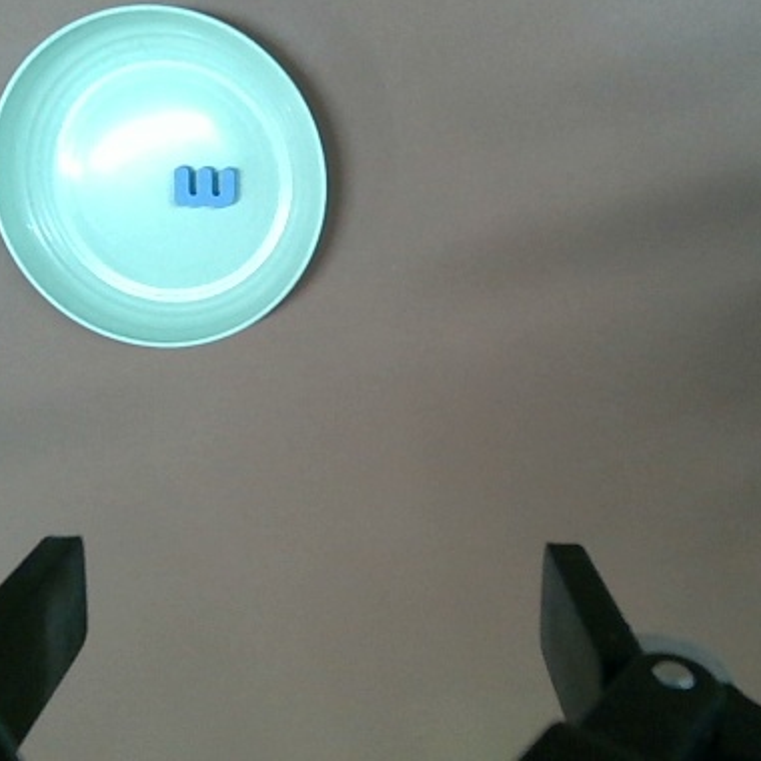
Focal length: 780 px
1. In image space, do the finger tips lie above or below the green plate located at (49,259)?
Below.
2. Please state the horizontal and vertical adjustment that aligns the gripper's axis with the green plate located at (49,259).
0.184 meters to the left; 0.053 meters up.
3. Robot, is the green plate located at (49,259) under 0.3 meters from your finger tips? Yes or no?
No.
